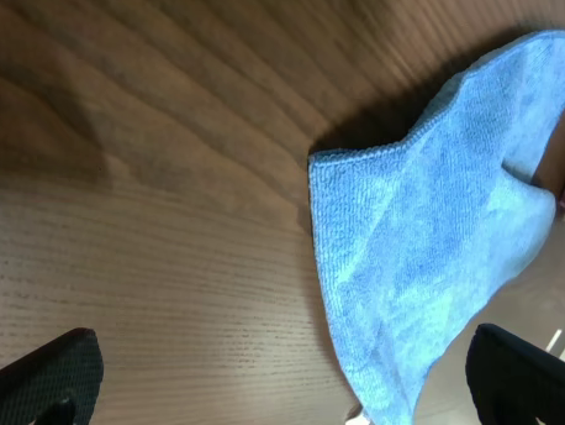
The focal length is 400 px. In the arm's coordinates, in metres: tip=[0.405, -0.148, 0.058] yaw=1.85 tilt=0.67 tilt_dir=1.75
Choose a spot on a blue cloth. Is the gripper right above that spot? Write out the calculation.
Blue cloth: at (434, 216)
Where the gripper would land: (154, 221)
Error right in the picture ≈ 0.169 m
Error up in the picture ≈ -0.054 m
Picture right, in the arm's axes = (cos(yaw), sin(yaw)) = (cos(1.85), sin(1.85)) = (-0.276, 0.961)
Picture up, in the arm's axes = (-sin(yaw), cos(yaw)) = (-0.961, -0.276)
Move = error right × picture right + error up × picture up = 0.169 × (-0.276, 0.961) + (-0.054) × (-0.961, -0.276) = (0.005, 0.177) m
New position = tip + move = (0.405, -0.148) + (0.005, 0.177) = (0.410, 0.029) m
Distance to move = √(0.005² + 0.177²) = 0.177 m
Lined up (within 0.02 m)? 0.177 ≥ 0.02, so no
